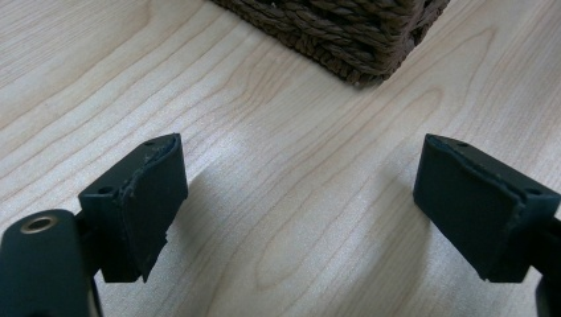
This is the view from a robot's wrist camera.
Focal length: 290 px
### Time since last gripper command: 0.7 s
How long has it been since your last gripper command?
It has been 0.7 seconds since my last gripper command.

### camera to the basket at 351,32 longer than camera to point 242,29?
nope

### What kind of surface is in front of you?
A light wood-grain surface

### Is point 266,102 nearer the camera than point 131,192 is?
nope

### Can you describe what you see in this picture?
I see my two black gripper fingers over a light wood-grain surface, with part of a dark brown woven basket at the top edge.

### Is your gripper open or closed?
My gripper is open, with a wide gap between its fingers.

